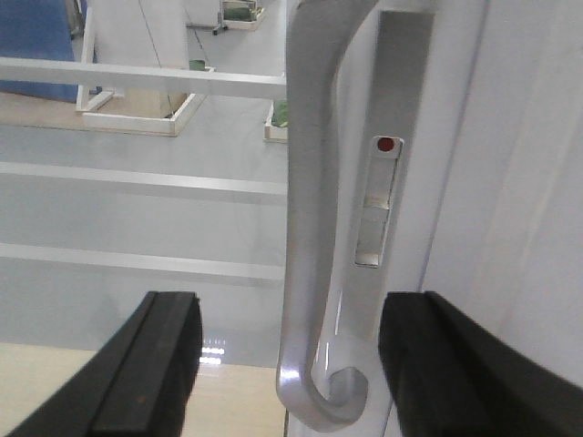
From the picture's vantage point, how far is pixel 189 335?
10.3 centimetres

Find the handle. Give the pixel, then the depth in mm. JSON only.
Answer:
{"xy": [310, 228], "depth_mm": 219}

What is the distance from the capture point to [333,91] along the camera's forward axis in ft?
0.623

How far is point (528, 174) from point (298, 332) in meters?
0.150

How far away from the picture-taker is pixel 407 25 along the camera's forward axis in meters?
0.229

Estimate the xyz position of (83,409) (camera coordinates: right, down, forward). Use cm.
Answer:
(-3.4, 3.3, 7.4)

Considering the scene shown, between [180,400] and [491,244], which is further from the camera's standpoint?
[491,244]

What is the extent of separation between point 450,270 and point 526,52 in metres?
0.134

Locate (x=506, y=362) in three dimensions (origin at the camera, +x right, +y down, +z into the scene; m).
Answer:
(0.038, 0.028, 0.081)

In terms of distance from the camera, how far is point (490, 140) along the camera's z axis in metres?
0.232

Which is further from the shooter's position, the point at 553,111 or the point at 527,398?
the point at 553,111

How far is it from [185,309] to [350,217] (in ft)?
0.578

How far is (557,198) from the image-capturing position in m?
0.244

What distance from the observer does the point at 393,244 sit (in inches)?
10.80

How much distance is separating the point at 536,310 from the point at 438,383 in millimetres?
247

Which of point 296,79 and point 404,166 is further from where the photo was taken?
point 404,166

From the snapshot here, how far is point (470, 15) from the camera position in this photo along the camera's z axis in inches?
8.48

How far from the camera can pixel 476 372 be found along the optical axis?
8.1 centimetres
